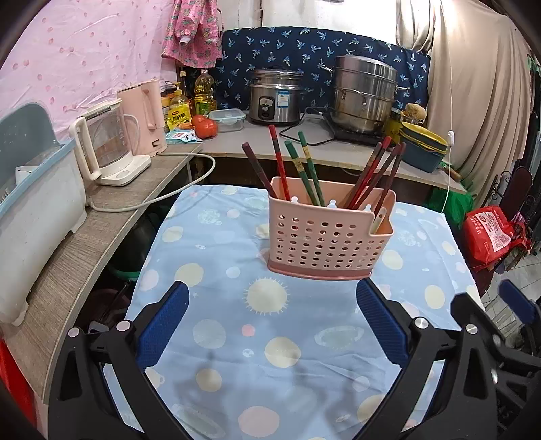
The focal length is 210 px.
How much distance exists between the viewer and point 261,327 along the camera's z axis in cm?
26.6

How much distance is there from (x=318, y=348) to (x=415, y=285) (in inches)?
8.74

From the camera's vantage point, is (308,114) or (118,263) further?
(308,114)

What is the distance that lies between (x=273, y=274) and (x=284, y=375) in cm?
16.7

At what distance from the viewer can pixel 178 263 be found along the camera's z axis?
347mm

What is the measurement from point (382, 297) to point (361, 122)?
81.1 cm

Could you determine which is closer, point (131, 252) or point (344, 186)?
point (344, 186)

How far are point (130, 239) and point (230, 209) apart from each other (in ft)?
1.071

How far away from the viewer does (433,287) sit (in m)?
0.295

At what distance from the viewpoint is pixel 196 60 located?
2.672ft

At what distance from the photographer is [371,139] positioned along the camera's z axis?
2.399 ft

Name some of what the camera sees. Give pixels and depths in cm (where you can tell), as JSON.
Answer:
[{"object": "glass kettle", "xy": [105, 146]}, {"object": "pink perforated utensil holder", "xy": [326, 237], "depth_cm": 27.3}, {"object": "steel steamer pot", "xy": [363, 95], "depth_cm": 61.9}, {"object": "pale spoon handle", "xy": [379, 218], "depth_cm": 30.2}, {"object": "dish rack", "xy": [34, 203]}, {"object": "rice cooker", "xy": [276, 96], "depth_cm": 75.6}]

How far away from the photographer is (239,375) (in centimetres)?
21.0

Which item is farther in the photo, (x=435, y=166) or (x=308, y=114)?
(x=308, y=114)

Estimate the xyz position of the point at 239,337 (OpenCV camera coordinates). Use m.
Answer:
(-0.043, 0.163, 0.253)

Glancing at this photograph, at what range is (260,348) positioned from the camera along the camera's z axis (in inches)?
9.52

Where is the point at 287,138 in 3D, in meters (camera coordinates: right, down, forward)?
(0.062, -0.307, 0.744)

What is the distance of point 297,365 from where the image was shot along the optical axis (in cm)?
22.3
